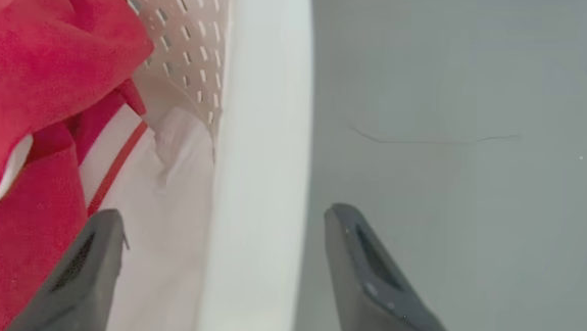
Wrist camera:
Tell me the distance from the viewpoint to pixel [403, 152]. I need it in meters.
0.239
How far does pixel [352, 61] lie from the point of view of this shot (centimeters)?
25.1
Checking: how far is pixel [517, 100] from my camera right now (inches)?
9.8
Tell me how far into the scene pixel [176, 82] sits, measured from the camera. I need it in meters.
0.196
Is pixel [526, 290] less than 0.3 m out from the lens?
Yep
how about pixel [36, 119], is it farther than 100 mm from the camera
Yep
